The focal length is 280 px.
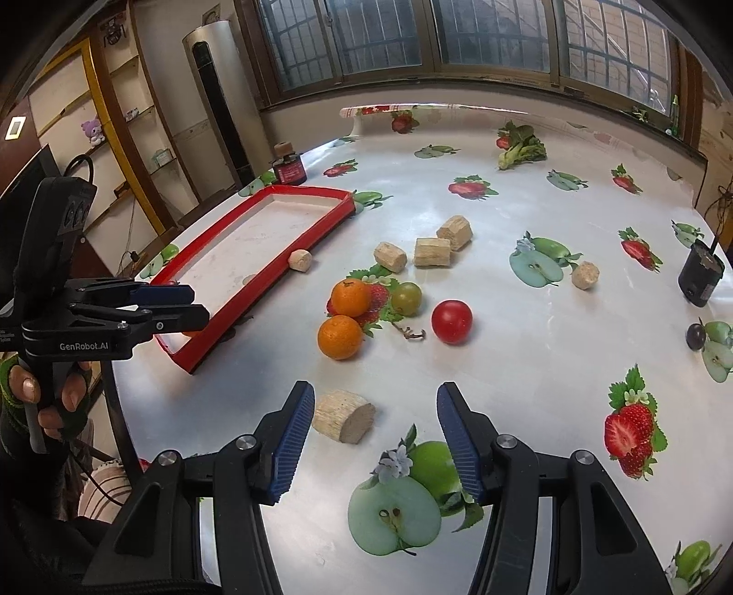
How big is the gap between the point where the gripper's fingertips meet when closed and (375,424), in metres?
0.069

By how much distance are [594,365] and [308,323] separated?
256mm

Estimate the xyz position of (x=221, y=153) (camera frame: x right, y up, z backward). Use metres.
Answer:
(-1.140, 1.217, -1.633)

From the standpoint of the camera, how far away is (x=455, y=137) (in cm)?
52.6

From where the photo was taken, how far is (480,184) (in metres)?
0.378

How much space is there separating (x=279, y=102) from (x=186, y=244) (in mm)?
1849

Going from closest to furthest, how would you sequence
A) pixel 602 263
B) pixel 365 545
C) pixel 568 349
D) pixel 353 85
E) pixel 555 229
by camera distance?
pixel 365 545 → pixel 568 349 → pixel 602 263 → pixel 555 229 → pixel 353 85

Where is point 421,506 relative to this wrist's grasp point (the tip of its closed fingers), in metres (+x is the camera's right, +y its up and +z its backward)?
(0.028, -0.083, -0.015)

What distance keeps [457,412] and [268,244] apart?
0.345 m

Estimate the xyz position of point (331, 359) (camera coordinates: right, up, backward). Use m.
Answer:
(-0.034, -0.036, -0.227)

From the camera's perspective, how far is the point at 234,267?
13.42 inches

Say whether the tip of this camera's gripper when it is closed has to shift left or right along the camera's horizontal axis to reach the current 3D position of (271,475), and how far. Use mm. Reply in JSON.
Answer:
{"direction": "left", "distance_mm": 29}

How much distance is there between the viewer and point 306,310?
10.58 inches

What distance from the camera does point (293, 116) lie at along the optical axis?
62.77 inches

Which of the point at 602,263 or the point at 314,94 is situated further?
the point at 314,94

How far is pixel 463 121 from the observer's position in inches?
19.84

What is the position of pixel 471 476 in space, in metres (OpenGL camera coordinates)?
(0.030, -0.049, -0.072)

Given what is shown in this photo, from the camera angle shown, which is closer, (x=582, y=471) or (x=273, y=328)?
(x=582, y=471)

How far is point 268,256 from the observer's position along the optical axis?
1.111 ft

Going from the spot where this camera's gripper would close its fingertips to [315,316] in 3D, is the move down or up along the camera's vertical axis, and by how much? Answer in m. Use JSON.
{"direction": "up", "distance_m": 0.036}

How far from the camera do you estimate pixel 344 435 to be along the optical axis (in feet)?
0.541

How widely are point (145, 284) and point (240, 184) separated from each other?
6.791 feet

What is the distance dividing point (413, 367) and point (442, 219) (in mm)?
206

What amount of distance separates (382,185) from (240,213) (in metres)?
0.244

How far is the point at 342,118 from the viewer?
144.3 centimetres

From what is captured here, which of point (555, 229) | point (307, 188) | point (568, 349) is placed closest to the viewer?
point (568, 349)
